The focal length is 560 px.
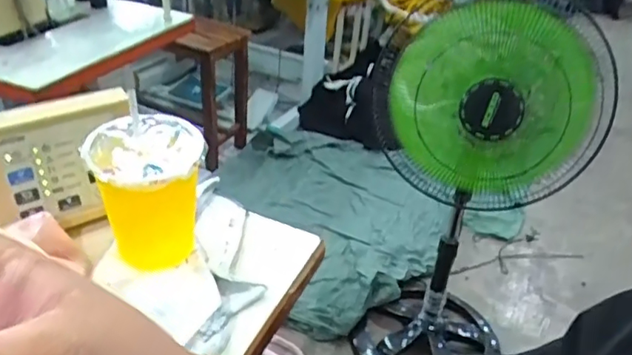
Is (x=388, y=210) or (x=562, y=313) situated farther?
(x=388, y=210)

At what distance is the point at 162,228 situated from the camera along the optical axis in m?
0.621

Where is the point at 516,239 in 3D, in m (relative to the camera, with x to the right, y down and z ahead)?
(0.676, 0.209, 1.907)

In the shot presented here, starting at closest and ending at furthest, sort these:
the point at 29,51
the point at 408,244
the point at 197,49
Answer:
the point at 29,51, the point at 408,244, the point at 197,49

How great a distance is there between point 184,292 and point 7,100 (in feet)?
2.422

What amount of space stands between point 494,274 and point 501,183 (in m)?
0.835

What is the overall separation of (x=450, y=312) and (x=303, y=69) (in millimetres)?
1537

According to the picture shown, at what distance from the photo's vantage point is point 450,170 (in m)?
1.023

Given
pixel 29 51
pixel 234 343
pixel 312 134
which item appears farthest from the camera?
pixel 312 134

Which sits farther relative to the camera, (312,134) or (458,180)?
(312,134)

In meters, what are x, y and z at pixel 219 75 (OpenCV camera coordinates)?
(-0.471, -0.500, 2.758)

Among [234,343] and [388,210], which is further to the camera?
[388,210]

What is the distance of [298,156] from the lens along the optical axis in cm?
228.3

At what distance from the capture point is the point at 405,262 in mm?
1724

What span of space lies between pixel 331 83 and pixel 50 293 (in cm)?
262.2

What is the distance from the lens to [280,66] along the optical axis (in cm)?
273.8

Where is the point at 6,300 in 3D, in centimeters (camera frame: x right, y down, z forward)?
(-8.0, 3.2, 14.5)

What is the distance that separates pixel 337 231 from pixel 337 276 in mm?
270

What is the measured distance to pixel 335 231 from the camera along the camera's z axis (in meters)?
1.886

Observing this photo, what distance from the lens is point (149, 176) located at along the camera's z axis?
1.815 feet

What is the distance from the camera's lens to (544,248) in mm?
1858

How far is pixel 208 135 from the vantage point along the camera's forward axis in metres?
2.040

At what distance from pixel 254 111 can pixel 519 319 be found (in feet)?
4.539
